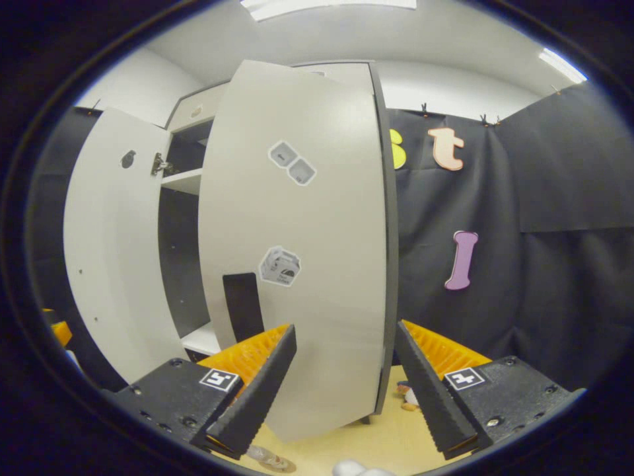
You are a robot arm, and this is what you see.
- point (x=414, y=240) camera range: 32.6in
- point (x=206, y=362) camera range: 3.4in
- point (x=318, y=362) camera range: 12.7in
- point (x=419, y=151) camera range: 33.2in
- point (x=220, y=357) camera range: 3.7in
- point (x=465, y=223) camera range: 30.7in
